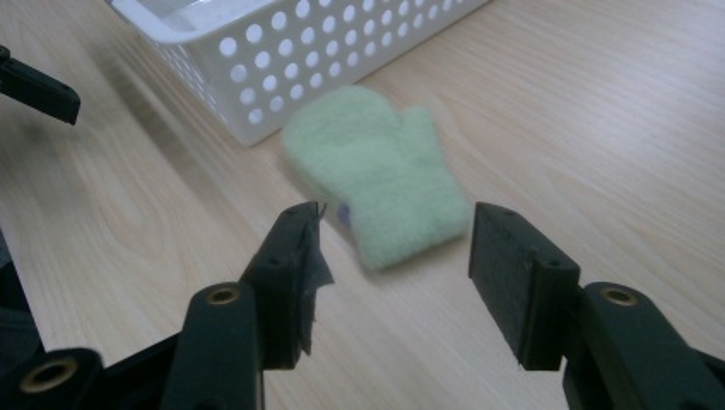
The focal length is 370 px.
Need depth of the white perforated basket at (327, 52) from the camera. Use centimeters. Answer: 22.4 centimeters
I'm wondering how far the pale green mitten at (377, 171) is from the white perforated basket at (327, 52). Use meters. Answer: 0.083 meters
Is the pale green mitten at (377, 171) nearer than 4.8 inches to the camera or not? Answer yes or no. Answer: no
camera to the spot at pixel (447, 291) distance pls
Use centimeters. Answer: 17.9 centimeters
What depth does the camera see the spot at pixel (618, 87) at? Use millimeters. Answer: 242 millimeters
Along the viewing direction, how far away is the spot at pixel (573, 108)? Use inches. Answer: 9.3 inches
